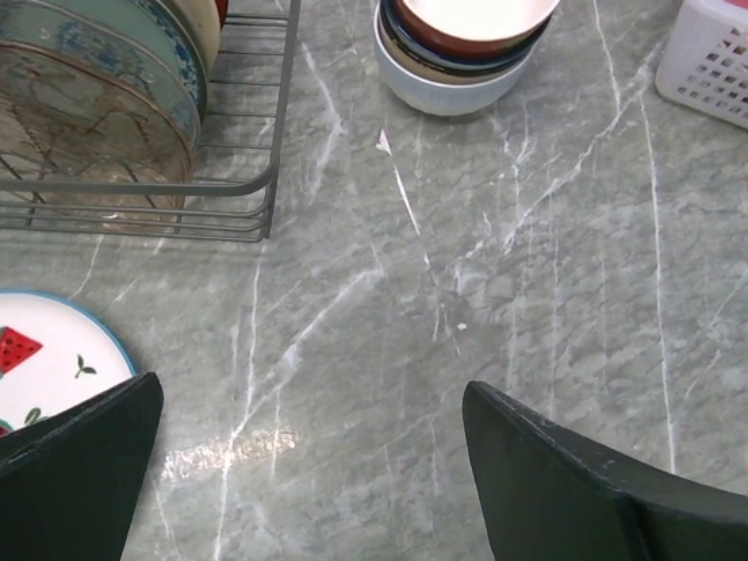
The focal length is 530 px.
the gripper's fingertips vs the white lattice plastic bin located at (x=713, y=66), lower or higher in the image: lower
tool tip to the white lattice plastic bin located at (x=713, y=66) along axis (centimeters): 30.3
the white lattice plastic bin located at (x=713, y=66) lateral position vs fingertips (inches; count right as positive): 10.8
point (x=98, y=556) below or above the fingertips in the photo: below
